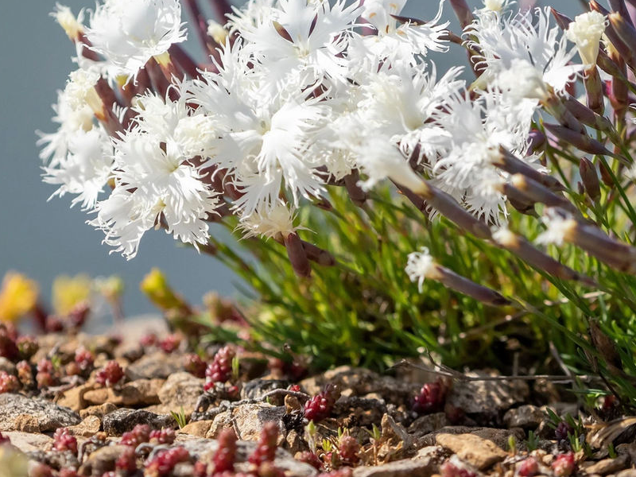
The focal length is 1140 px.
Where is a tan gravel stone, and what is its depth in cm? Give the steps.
Pixel: (473, 448)
Opposite edges: (437, 437), (503, 458)
Size in the image = √((503 - 437)² + (458 - 437)²) = 69 px
Actual size ≈ 1.6 cm
Distance from the camera = focal length × actual size / size in the image = 1140 × 1.6 / 69 = 26.4 cm
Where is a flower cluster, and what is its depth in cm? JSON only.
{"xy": [489, 108], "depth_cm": 25.9}
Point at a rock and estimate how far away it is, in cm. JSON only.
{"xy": [23, 414], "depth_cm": 30.2}
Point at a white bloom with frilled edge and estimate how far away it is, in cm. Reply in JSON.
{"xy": [135, 22], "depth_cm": 29.0}
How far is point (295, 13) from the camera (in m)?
0.277
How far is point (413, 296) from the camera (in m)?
0.354
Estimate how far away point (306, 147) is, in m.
0.262
